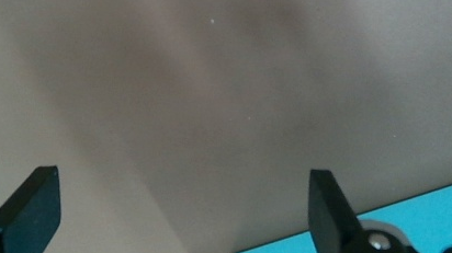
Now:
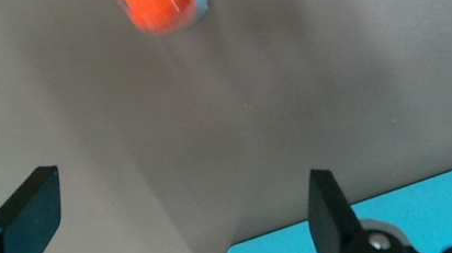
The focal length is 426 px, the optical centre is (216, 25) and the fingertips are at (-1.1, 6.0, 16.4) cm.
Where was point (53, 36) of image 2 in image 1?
[58, 44]
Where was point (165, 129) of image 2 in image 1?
[167, 138]
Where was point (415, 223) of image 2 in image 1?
[415, 234]
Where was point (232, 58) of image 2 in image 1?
[236, 71]
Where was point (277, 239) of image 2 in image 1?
[276, 249]
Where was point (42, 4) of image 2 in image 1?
[48, 13]
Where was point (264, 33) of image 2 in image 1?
[269, 47]
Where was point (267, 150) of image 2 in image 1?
[269, 162]
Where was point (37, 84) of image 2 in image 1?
[41, 91]
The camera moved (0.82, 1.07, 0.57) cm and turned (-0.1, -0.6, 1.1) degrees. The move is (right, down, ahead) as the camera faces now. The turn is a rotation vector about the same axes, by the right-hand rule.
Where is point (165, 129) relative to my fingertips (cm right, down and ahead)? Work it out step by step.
Match in image 1: (167, 138)
Lens distortion: small
With the camera's turn undone = (167, 138) rotated by (0.1, 0.6, -1.1) degrees = (174, 138)
Parallax in x = 174 - 165 = 9 px, too small to triangulate
Estimated depth ≈ 36.8 cm
Right of the camera = (x - centre x) * depth / focal length = (165 - 216) * 36.8 / 426 = -4.4 cm
Down from the camera = (y - centre y) * depth / focal length = (129 - 25) * 36.8 / 426 = 9.0 cm
From the fingertips = (right, down, depth) - fingertips = (-4.4, 9.0, 36.8) - (-1.1, 6.0, 16.4) = (-3.3, 3.0, 20.4) cm
Is that point where the fingertips would close? no
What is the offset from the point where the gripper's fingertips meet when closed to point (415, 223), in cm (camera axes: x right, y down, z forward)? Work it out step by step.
Match in image 1: (415, 234)
Lens distortion: small
With the camera's turn undone = (415, 234) rotated by (0.1, 0.6, -1.1) degrees = (424, 230)
Parallax in x = 424 - 415 = 9 px, too small to triangulate
Estimated depth ≈ 28.6 cm
Right of the camera ≈ 13.5 cm
Down from the camera ≈ 13.5 cm
From the fingertips = (right, down, depth) - fingertips = (13.5, 13.5, 28.6) - (-1.1, 6.0, 16.4) = (14.6, 7.5, 12.2) cm
Is that point where the fingertips would close? no
